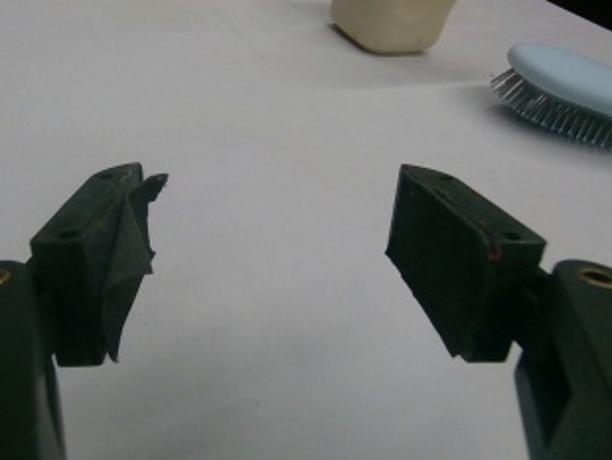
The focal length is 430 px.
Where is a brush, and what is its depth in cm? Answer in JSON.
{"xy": [563, 89], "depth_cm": 27.8}
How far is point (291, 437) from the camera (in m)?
0.129
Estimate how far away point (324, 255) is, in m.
0.185
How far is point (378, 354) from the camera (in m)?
0.154
